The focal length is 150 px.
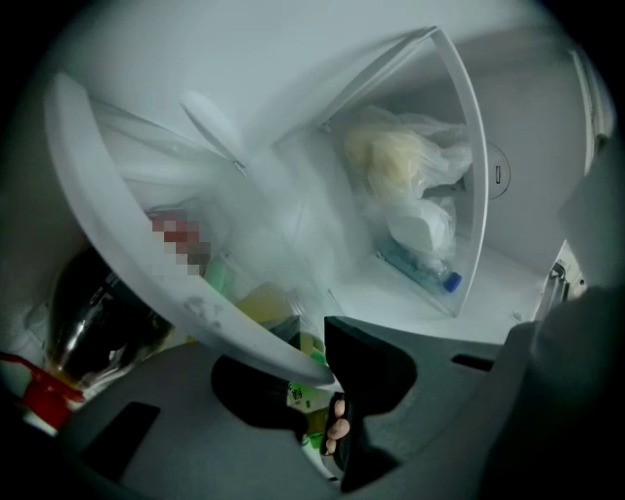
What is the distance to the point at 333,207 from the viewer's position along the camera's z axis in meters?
0.355

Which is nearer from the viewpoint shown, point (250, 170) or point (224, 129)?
point (224, 129)

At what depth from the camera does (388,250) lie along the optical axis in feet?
1.235

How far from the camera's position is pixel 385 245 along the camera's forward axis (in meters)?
0.379

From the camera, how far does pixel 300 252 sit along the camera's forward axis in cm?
37.2

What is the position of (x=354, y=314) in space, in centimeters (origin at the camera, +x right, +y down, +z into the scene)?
(10.2, 16.5, 34.3)

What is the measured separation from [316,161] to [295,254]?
8.88 inches

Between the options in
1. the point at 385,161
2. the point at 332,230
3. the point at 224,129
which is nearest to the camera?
the point at 224,129

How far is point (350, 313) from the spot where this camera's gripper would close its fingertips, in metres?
0.279

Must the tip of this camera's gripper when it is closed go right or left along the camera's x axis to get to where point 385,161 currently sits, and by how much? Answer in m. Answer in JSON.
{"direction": "right", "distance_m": 0.106}

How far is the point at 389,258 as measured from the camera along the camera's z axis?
39.4 centimetres

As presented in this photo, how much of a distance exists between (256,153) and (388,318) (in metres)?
0.443

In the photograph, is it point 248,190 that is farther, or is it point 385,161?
point 248,190

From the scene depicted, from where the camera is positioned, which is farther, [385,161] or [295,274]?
[295,274]

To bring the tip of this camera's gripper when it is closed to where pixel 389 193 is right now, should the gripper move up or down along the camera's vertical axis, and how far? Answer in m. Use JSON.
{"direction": "up", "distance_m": 0.152}

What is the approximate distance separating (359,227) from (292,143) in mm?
271

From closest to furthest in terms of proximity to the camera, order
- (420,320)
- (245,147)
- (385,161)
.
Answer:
(245,147) < (385,161) < (420,320)

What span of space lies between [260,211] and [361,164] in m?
0.230

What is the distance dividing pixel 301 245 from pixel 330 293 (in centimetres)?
17.7

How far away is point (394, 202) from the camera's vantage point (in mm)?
241

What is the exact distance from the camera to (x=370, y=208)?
0.334 meters

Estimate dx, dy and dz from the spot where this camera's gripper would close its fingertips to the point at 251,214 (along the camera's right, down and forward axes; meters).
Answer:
(-0.140, -0.127, 0.189)

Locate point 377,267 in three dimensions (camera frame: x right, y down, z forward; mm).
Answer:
(191, 55, 417)

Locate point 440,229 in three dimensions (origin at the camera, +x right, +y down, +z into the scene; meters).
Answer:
(0.201, -0.030, 0.189)

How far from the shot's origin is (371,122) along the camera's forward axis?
0.678 feet

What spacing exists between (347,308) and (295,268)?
0.173 meters

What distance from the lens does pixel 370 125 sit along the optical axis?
201 mm
